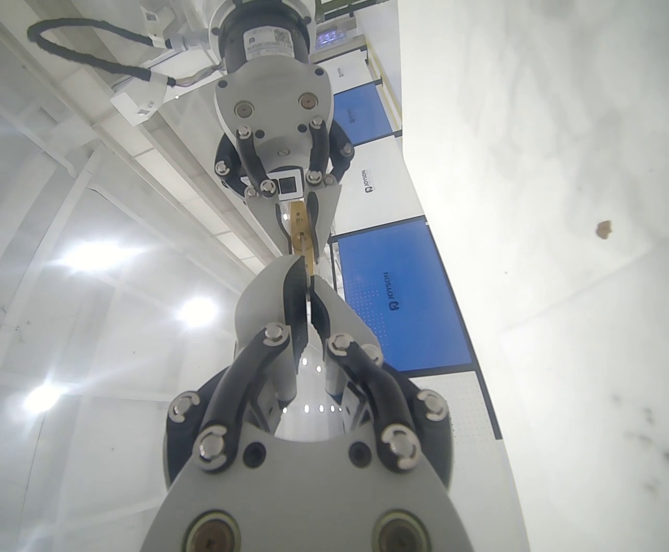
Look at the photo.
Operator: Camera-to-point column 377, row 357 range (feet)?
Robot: 0.3 ft.
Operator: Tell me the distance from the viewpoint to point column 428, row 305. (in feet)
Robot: 7.1 ft.
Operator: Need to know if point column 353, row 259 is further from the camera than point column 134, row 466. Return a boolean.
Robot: False
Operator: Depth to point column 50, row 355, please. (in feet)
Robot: 10.2 ft.
